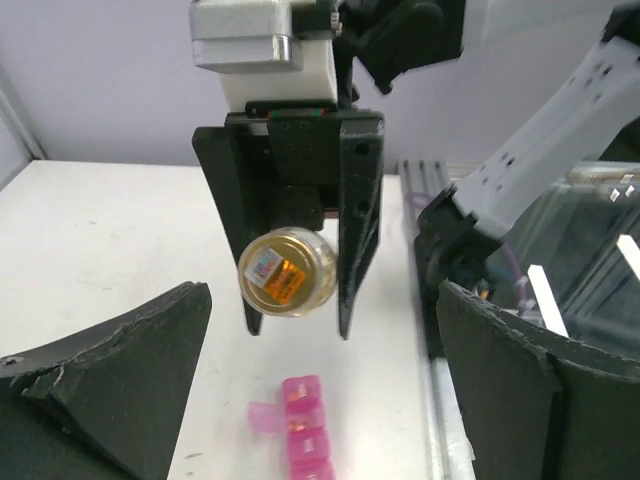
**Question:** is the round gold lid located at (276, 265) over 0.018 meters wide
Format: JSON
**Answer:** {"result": true}

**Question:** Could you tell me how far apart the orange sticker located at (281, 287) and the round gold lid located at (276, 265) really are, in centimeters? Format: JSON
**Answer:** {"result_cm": 1.1}

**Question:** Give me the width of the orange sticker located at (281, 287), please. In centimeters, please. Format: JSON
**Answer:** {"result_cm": 1.3}

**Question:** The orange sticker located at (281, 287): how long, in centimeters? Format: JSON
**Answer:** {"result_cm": 1.9}

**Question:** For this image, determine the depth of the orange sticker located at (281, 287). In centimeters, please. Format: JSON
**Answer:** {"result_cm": 18.5}

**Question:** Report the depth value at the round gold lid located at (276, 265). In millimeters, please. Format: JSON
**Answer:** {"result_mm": 184}

